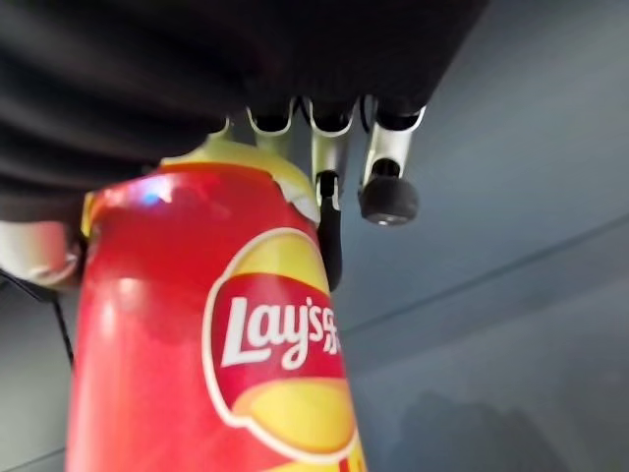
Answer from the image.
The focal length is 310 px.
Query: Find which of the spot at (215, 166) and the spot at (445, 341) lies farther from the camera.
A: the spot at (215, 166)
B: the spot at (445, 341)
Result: B
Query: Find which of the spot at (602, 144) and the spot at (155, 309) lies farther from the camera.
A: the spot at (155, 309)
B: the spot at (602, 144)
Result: B
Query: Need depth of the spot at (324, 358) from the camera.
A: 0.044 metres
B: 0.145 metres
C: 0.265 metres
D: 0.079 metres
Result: D
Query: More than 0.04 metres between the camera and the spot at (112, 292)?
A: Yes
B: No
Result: A
